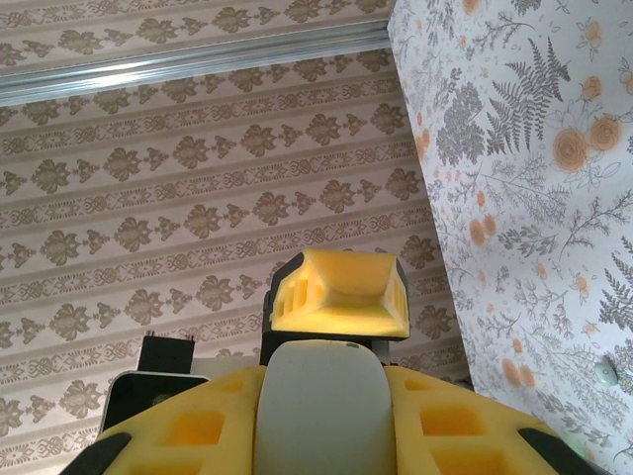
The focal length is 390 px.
the spot at (486, 419) z-depth ... 7cm.
distance the spot at (494, 354) to the spot at (340, 139) ... 49cm.
the spot at (494, 354) camera range ... 58cm.
further back: the spot at (340, 139) or the spot at (460, 415) ... The spot at (340, 139).
the spot at (536, 279) to the spot at (486, 419) straight line ... 43cm.
depth reading for the spot at (536, 279) ... 44cm.
depth to the spot at (75, 104) ... 77cm.
